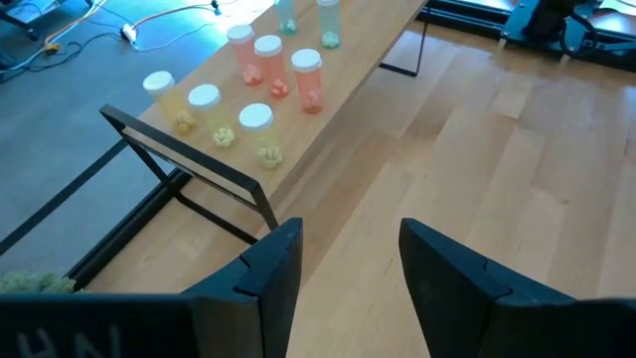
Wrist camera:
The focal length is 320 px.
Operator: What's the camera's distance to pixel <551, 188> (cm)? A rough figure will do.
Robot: 43cm
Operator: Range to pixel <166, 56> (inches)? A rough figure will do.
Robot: 70in
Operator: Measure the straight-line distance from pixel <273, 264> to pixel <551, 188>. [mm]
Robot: 478mm
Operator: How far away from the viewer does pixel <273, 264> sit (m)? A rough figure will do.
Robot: 0.07m
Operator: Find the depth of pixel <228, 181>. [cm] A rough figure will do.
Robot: 29cm
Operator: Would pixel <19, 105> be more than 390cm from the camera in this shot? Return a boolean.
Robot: false
